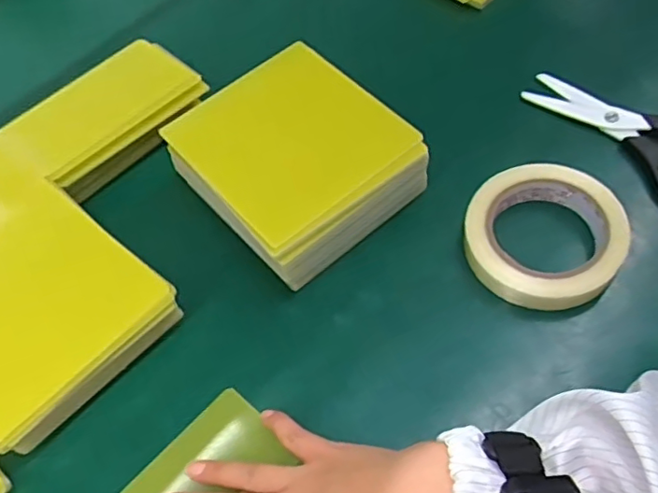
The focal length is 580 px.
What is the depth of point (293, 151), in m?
0.41
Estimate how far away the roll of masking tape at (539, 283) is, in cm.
41.7
